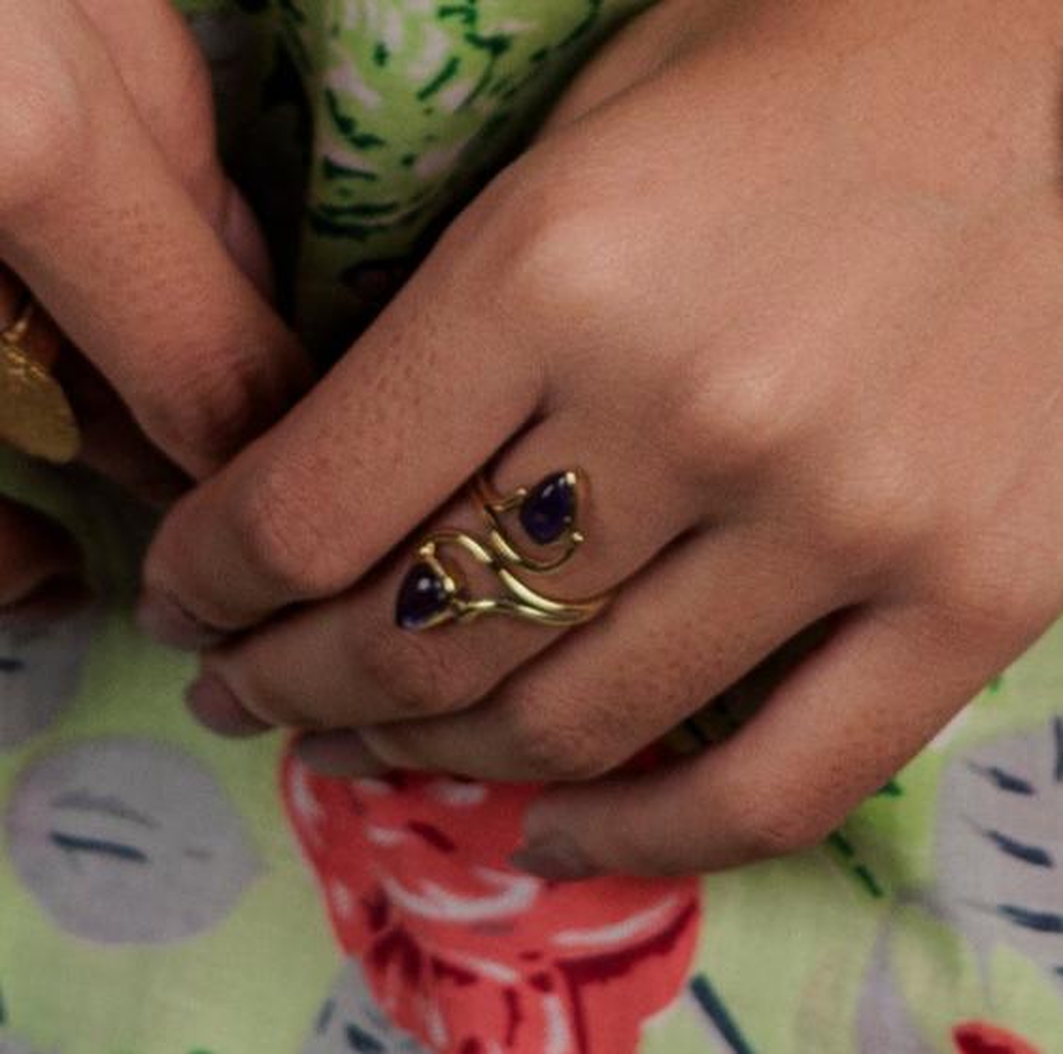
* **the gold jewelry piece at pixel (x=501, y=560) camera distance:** 314mm
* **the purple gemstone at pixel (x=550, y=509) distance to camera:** 309mm
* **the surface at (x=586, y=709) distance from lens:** 330mm
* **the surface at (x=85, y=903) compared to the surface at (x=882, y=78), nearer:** the surface at (x=882, y=78)
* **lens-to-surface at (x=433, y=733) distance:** 345mm
